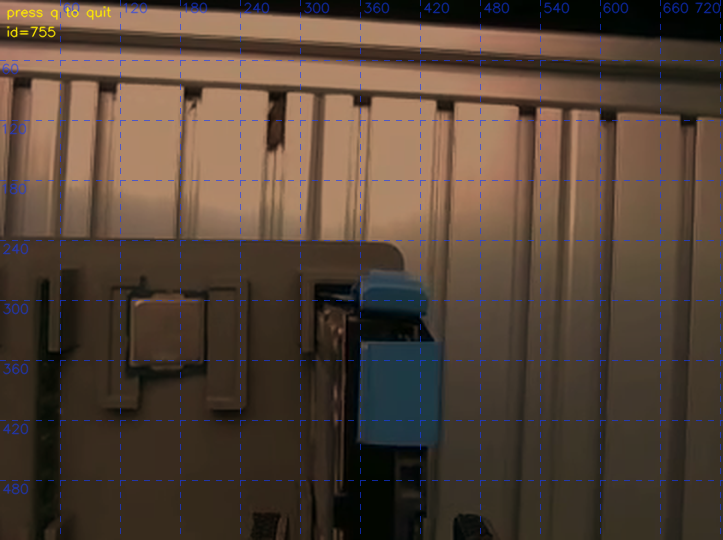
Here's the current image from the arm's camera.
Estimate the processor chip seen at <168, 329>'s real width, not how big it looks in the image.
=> 33 millimetres
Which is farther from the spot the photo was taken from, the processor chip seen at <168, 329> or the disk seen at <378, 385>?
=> the processor chip
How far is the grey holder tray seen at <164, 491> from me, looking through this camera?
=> 329 millimetres
